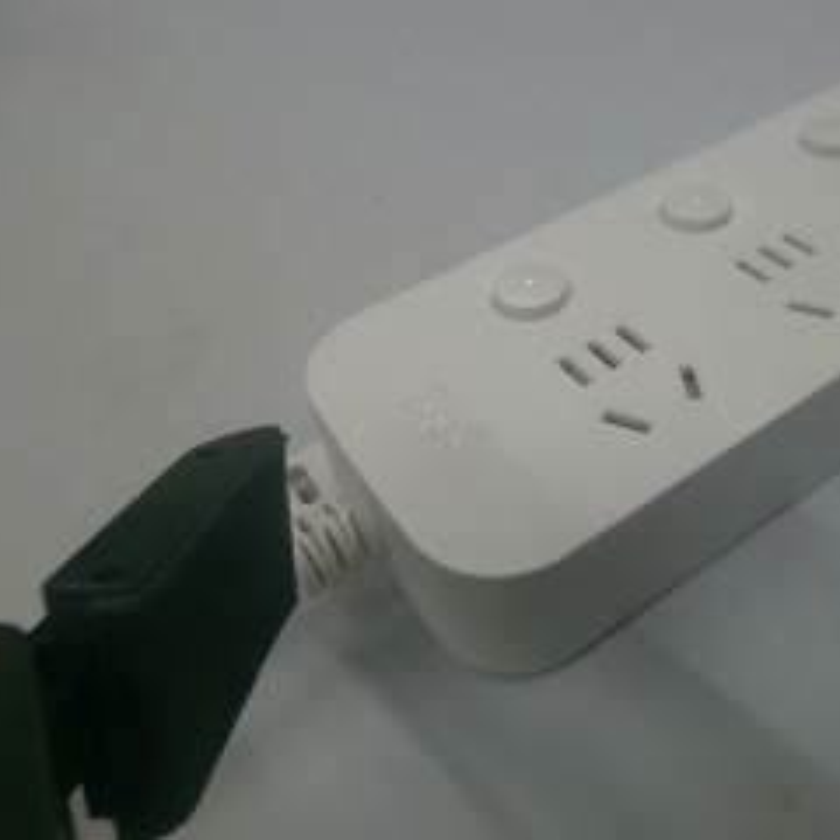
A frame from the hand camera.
Does a 3.3 centimeters opening suffice to grasp the round white button located at <533, 288> across its width? Reply YES or NO.
YES.
Along the viewing direction, how far away is the round white button located at <533, 288>?
That's 14.1 centimeters.
